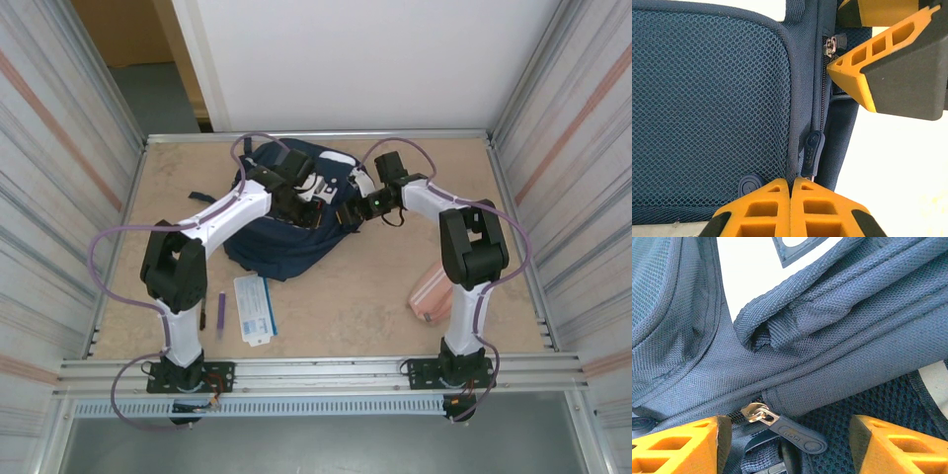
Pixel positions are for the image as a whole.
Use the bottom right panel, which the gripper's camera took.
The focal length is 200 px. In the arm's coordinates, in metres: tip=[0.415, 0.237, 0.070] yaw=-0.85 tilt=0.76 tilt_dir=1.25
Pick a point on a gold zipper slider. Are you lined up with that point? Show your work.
Gold zipper slider: pixel (755, 412)
Going straight down, the gripper lands at: (790, 424)
Offset right in the picture ≈ -0.014 m
Offset up in the picture ≈ 0.005 m
Picture right, in the arm's axes = (cos(yaw), sin(yaw)) = (cos(-0.85), sin(-0.85)) = (0.660, -0.751)
Picture up, in the arm's axes = (-sin(yaw), cos(yaw)) = (0.751, 0.660)
Move = offset right × picture right + offset up × picture up = -0.014 × (0.660, -0.751) + 0.005 × (0.751, 0.660) = (-0.005, 0.014) m
New position = tip + move = (0.415, 0.237) + (-0.005, 0.014) = (0.410, 0.251) m
Length of the move = √((-0.005)² + 0.014²) = 0.015 m
Lined up (within 0.02 m)? 0.015 < 0.02, so yes
